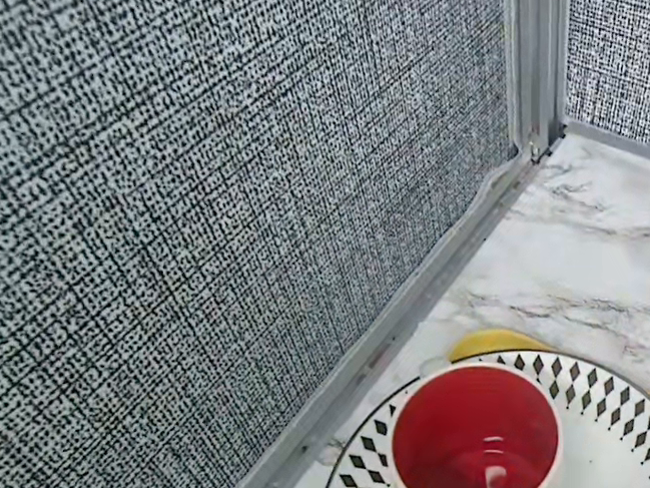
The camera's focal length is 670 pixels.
[request] how far away is pixel (179, 354) from the camera in this shot
[reply] 415 millimeters.
[request] Judging from the image, how far is pixel (645, 20) from pixel (440, 81)?
[reply] 180 millimeters.
[request] Quick one: depth of pixel (265, 190)?
[reply] 434 millimeters.
